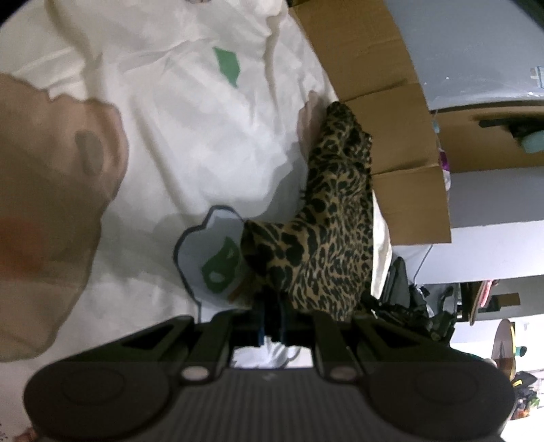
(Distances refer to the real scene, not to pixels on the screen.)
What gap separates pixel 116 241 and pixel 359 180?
0.356 m

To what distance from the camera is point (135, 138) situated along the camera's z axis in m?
0.140

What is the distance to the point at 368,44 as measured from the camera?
0.437 m

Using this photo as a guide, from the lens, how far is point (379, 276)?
57.7 centimetres

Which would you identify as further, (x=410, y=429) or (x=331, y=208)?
(x=331, y=208)

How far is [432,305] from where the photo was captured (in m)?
0.879

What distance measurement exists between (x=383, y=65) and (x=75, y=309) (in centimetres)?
67.2

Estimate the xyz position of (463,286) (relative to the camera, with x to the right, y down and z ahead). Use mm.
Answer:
(833, 215, 865)

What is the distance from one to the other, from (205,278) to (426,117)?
23.33 inches

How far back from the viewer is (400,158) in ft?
1.835

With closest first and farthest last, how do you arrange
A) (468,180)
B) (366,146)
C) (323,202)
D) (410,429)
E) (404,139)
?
(410,429) < (323,202) < (366,146) < (404,139) < (468,180)

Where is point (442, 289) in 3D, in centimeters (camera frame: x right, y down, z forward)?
(70.9, 21.8, 87.2)

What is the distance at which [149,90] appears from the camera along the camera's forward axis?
15.0 centimetres

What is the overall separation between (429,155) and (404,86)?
7.06 inches

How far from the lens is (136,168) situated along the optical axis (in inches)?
5.62

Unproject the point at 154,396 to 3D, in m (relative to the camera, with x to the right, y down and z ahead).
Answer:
(-0.028, 0.038, 0.047)

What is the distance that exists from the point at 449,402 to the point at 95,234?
16.9 centimetres

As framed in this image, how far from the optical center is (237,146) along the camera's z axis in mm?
224

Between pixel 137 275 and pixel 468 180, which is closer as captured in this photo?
pixel 137 275

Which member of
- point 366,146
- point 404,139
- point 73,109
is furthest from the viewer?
point 404,139

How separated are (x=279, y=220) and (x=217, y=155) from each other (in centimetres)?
9.8

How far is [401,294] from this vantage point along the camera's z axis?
0.661 meters

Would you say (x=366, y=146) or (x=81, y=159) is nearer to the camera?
(x=81, y=159)
